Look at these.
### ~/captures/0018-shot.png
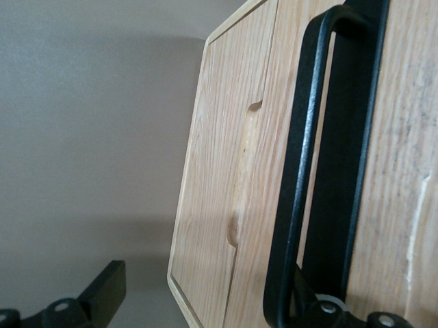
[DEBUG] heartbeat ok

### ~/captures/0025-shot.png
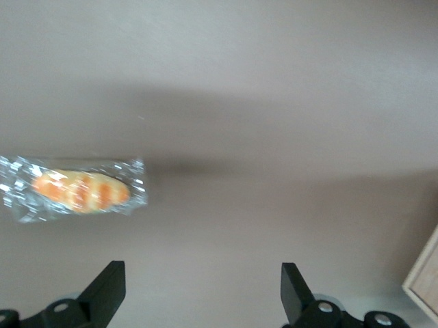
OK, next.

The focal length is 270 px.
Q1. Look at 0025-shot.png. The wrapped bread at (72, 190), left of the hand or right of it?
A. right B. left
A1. B.

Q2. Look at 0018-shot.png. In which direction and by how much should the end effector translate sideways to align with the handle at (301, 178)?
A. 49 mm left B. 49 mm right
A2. B.

